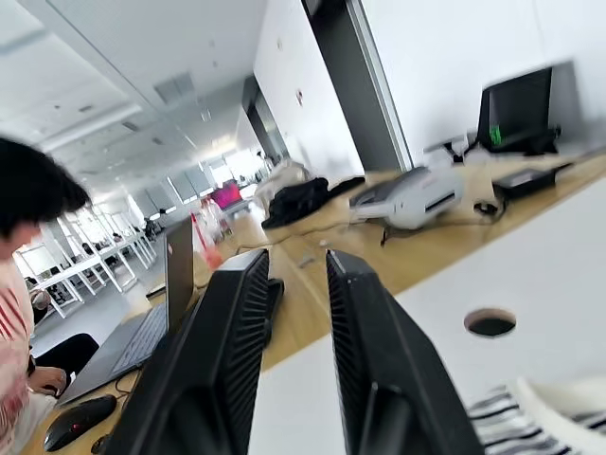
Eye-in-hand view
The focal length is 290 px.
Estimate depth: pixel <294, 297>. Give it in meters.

About 0.582 m.

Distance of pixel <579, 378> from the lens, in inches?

About 8.8 in.

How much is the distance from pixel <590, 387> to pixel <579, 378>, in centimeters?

About 1.4 cm.

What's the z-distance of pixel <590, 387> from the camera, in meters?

About 0.210 m.

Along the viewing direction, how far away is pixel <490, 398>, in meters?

About 0.242 m.

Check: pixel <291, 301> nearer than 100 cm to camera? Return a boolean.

True

